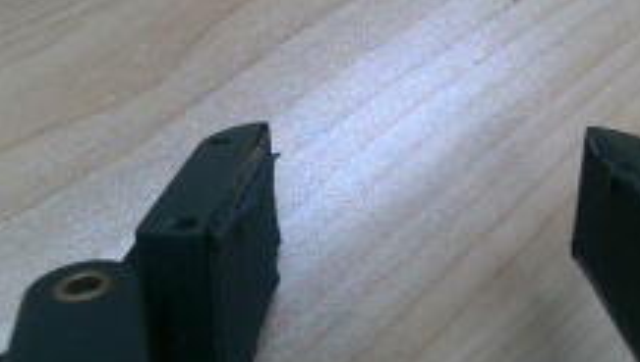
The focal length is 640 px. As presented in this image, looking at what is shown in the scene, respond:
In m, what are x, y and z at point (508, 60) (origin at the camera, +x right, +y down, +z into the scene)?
(0.039, -0.025, 0.130)

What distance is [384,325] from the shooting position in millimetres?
107

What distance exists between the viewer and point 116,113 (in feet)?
0.383

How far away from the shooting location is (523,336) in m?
0.109

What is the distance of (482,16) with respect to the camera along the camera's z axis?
0.133 metres

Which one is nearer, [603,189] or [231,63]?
[603,189]

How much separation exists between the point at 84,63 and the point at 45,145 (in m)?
0.017

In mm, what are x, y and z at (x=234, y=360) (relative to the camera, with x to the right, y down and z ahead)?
(-10, 22, 80)

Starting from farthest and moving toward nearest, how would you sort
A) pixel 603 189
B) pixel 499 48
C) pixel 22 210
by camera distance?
pixel 499 48 > pixel 22 210 > pixel 603 189

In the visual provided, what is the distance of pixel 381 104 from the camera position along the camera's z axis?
0.403 feet

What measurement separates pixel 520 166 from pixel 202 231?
7.2 cm

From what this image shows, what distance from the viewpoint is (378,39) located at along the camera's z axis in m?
0.128

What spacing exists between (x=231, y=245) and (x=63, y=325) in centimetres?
2.0

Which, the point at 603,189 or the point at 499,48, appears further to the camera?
the point at 499,48

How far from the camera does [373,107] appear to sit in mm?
122

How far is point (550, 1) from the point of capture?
0.137 meters

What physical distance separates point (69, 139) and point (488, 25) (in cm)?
8.4

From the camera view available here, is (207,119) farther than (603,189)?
Yes

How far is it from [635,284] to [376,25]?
0.241 feet

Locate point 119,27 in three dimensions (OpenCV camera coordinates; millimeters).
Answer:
(-37, -28, 123)

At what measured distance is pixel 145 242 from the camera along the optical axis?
0.240 ft

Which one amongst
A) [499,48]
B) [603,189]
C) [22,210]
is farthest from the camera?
[499,48]

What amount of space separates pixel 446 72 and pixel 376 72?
1.5 centimetres
